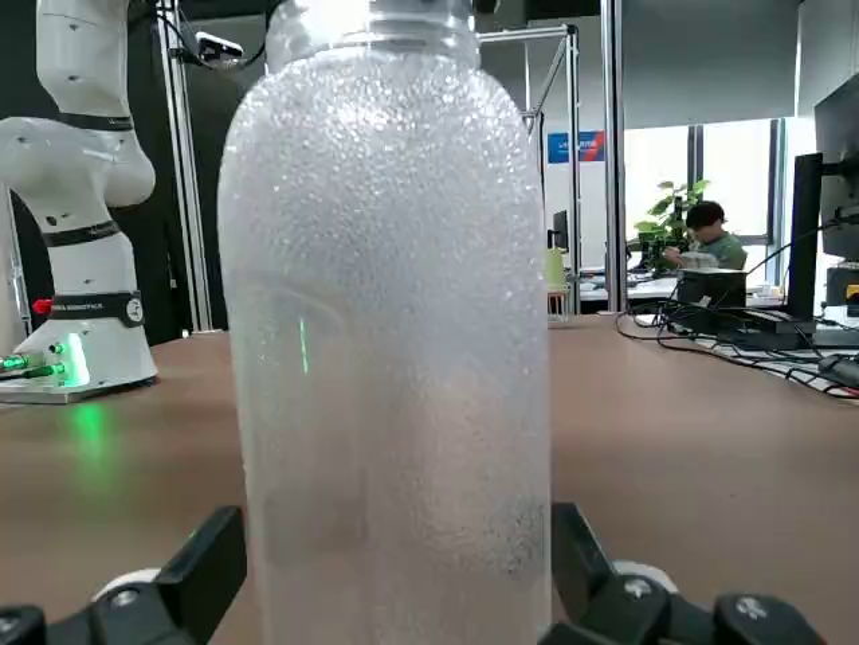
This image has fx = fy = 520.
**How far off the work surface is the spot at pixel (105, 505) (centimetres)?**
0.0 centimeters

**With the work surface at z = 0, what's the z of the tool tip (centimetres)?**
10.7 centimeters

